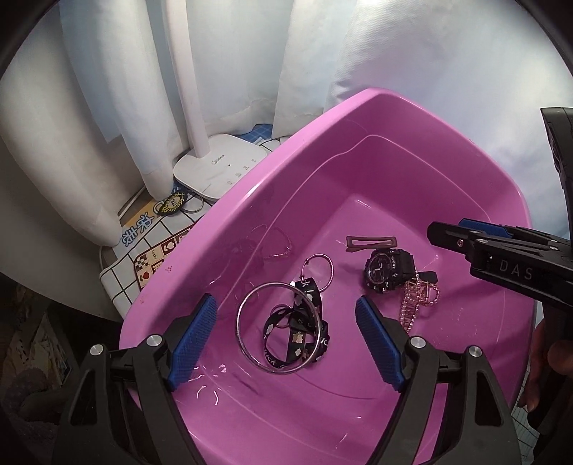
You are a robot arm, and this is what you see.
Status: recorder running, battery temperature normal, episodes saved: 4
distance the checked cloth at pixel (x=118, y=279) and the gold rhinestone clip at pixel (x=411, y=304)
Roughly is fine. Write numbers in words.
forty-three centimetres
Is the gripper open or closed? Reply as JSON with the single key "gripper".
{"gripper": "open"}
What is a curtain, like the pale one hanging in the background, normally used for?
It is normally used to cover a window or opening for privacy or to block light.
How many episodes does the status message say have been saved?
The status message says 4 episodes have been saved.
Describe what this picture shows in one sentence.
A gripper with blue-padded fingers reaches over a pink tub holding a few small items, including metal rings and dark objects, with pale curtains behind it.
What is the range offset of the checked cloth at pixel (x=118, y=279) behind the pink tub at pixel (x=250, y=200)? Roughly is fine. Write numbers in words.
fifteen centimetres
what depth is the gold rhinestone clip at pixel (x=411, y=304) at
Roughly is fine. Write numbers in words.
twenty-six centimetres
